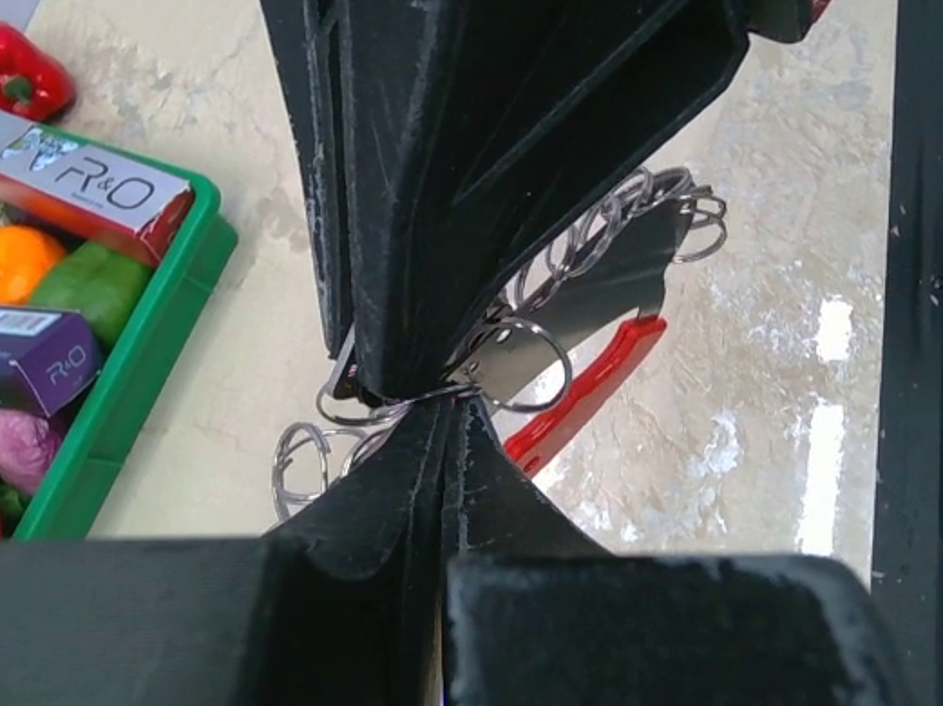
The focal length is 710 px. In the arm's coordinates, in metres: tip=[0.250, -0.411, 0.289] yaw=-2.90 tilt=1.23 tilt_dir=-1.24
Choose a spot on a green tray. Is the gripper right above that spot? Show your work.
Green tray: pixel (95, 448)
Where the gripper would land: (452, 402)
Error right in the picture ~ -0.288 m
Error up in the picture ~ 0.033 m (measured parallel to the ground, though from here the point appears below the landing spot)
Picture right, in the arm's axes = (cos(yaw), sin(yaw)) = (cos(-2.90), sin(-2.90)) = (-0.971, -0.239)
Picture up, in the arm's axes = (-sin(yaw), cos(yaw)) = (0.239, -0.971)
Move = error right * picture right + error up * picture up = -0.288 * (-0.971, -0.239) + 0.033 * (0.239, -0.971) = (0.288, 0.037) m
Target = tip + move = (0.250, -0.411) + (0.288, 0.037) = (0.538, -0.374) m
Distance to move = sqrt(0.288**2 + 0.037**2) = 0.290 m
Lined up (within 0.02 m)? 0.290 >= 0.02, so no
